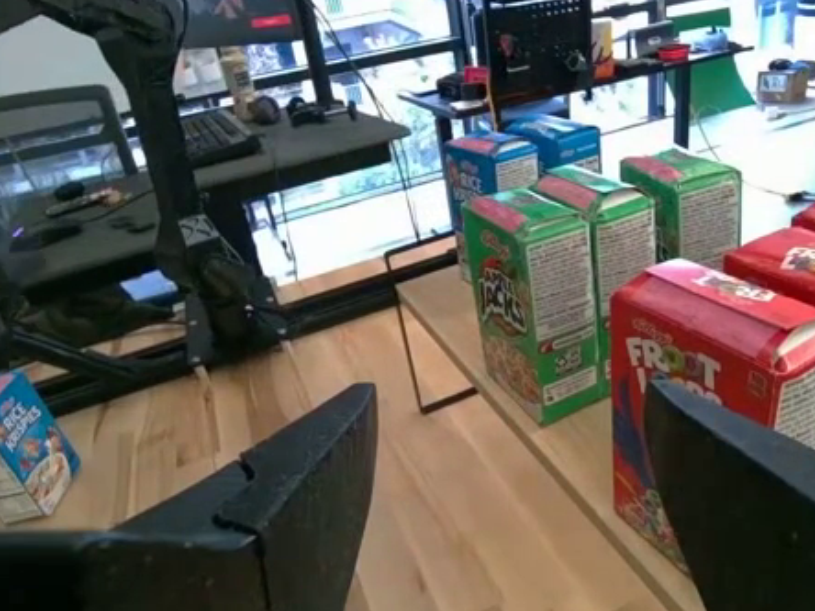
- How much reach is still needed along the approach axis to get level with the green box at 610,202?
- 21.6 cm
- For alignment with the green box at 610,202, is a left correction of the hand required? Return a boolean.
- false
